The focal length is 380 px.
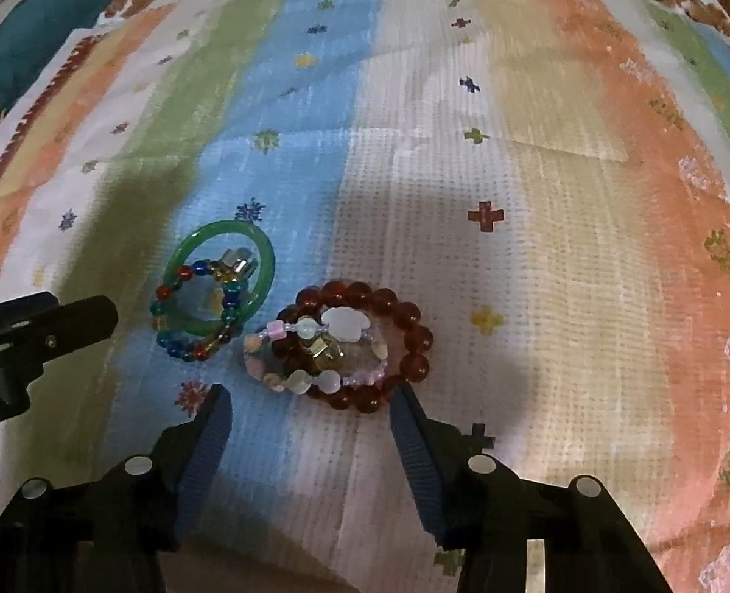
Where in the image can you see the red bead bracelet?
(408,326)

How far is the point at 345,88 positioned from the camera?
252mm

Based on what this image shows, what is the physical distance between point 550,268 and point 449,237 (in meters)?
0.058

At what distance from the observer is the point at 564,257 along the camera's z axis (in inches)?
7.16

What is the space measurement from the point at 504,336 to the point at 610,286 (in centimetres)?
7.2

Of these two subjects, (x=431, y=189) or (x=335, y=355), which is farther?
(x=431, y=189)

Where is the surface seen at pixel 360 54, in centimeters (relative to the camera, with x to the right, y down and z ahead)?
(0.2, -20.7, 27.4)

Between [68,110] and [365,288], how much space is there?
0.493 m

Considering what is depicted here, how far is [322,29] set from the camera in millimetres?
302

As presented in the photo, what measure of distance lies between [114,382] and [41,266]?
15.6 cm

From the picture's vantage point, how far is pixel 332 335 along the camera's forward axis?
7.15 inches

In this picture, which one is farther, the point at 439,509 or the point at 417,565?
the point at 417,565

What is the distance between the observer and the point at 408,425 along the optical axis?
10.2 cm

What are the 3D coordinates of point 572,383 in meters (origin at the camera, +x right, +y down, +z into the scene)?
(0.101, 0.040, 0.158)

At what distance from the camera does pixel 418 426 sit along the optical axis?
0.307 ft

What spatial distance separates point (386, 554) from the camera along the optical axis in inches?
5.48

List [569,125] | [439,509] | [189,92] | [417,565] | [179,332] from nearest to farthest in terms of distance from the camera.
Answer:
1. [439,509]
2. [417,565]
3. [179,332]
4. [569,125]
5. [189,92]

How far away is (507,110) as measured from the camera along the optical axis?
0.740 ft
